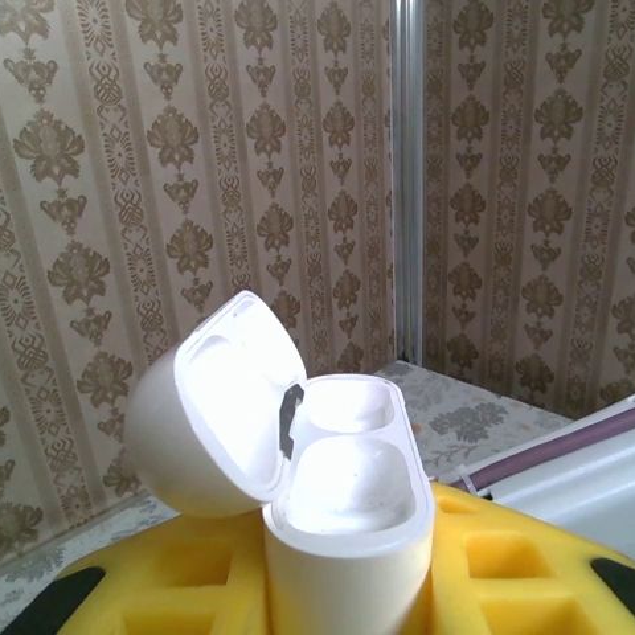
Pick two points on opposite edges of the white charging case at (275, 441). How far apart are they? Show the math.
Physical size ≈ 4.0 cm
Endpoints: (186, 340), (415, 598)
Apparent size = √((415 - 186)² + (598 - 340)²) = 345 px
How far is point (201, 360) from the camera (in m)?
0.064
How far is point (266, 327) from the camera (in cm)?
9.6
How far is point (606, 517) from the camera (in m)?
0.186
